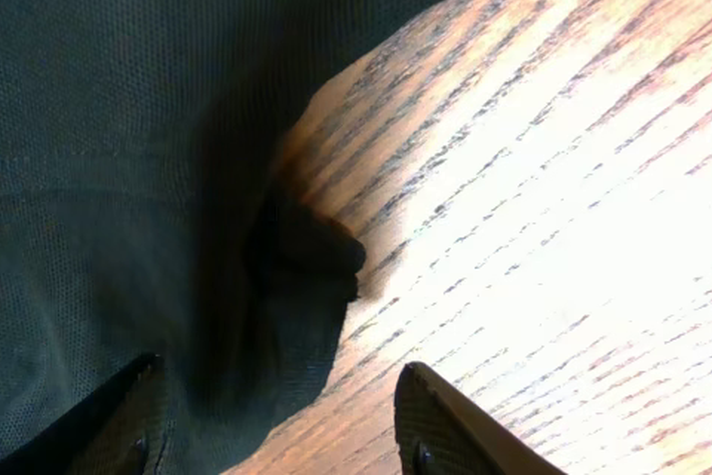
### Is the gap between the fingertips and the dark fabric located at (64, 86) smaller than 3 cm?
Nope.

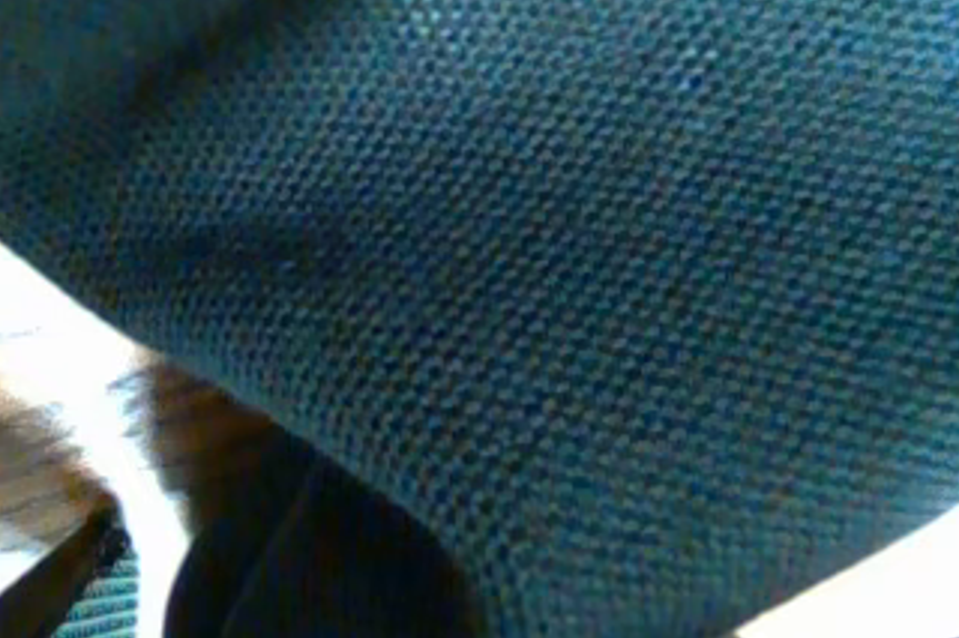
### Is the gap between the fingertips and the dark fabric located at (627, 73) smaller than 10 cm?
Yep.

